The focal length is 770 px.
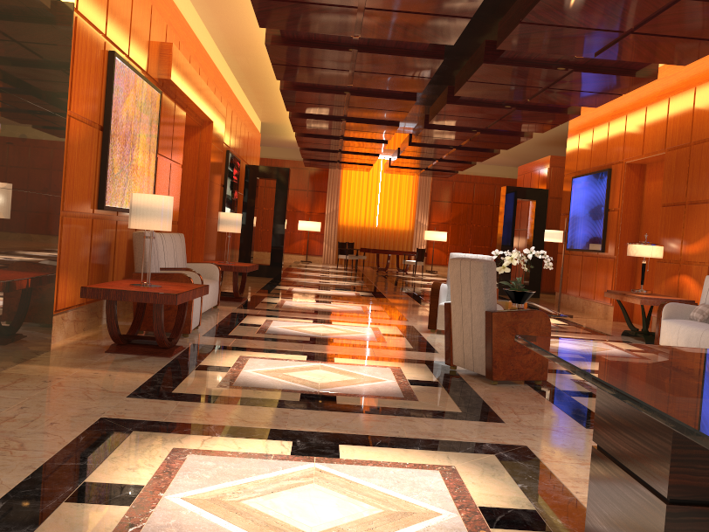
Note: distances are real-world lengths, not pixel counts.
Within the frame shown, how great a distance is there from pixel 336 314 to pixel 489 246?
64.3ft

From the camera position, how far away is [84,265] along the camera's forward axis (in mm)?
6847

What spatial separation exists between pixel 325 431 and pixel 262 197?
82.4 ft

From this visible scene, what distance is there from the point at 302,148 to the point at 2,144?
16.1m

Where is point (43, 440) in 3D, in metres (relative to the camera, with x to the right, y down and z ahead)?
(-1.45, 0.81, 3.63)

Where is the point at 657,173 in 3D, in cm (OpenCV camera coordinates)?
(482, -148, 1228)

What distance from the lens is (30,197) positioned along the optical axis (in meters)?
5.35

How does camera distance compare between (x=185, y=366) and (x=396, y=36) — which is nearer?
(x=185, y=366)

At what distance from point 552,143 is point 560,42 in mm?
14456

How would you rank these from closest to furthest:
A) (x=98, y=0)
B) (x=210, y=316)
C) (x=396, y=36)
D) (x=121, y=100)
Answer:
(x=98, y=0) < (x=121, y=100) < (x=396, y=36) < (x=210, y=316)

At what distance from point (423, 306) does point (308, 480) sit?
31.9ft

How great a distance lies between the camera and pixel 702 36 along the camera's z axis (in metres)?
7.50

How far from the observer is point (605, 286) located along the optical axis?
13.2 metres

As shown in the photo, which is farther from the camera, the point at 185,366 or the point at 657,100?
the point at 657,100

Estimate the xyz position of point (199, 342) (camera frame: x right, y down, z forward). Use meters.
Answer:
(-1.40, 0.69, 7.01)

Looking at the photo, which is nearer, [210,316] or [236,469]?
[236,469]

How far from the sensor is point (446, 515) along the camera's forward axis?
304cm

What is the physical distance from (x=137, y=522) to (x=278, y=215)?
14.8 meters

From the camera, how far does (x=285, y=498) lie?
310 cm

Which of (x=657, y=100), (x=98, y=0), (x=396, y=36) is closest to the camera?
(x=98, y=0)

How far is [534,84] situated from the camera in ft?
33.7

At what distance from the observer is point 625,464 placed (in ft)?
6.87

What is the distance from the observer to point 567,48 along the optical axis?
8.35 m
